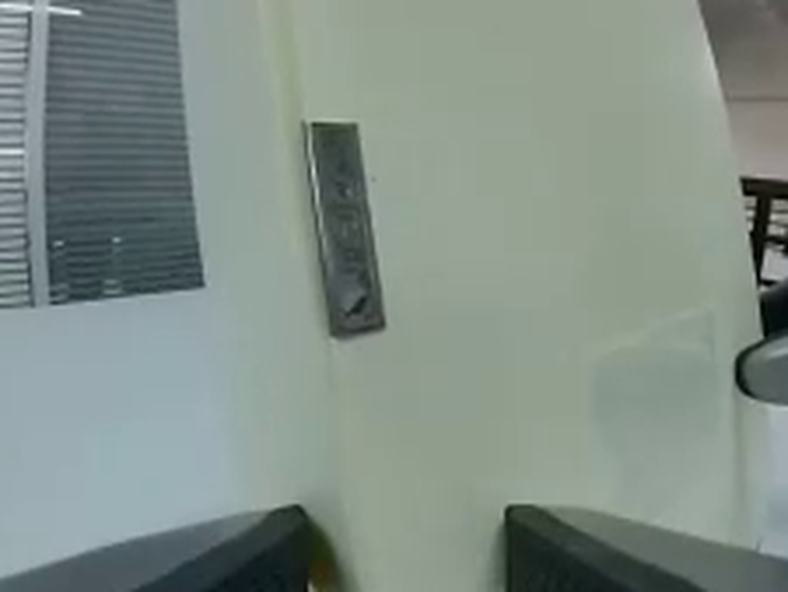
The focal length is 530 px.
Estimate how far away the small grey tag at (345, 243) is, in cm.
10.1
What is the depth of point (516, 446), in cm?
11.1
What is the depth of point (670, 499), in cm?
14.1
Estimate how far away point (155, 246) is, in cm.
105.6
